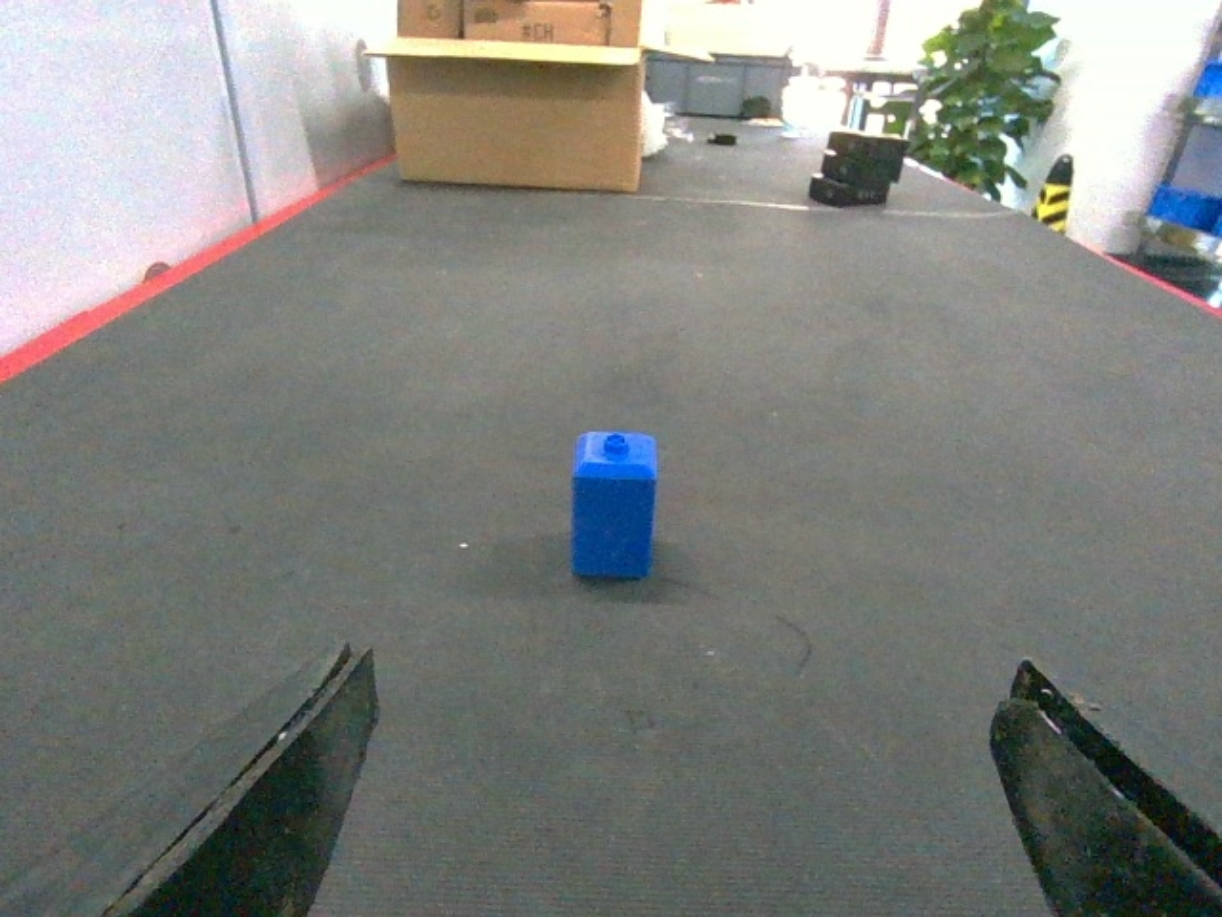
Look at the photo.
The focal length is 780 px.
Input: Can you estimate how long the blue block @ x=613, y=463 is?
Options: 2.7 centimetres | 4.7 centimetres | 1.6 centimetres | 8.2 centimetres
Output: 8.2 centimetres
Input: For a 2 centimetres opening, is the blue block @ x=613, y=463 narrow enough?
Options: No | Yes
Output: No
Input: What's the depth to the blue block @ x=613, y=463?
Options: 84.8 centimetres | 42.3 centimetres | 170.0 centimetres | 21.1 centimetres
Output: 42.3 centimetres
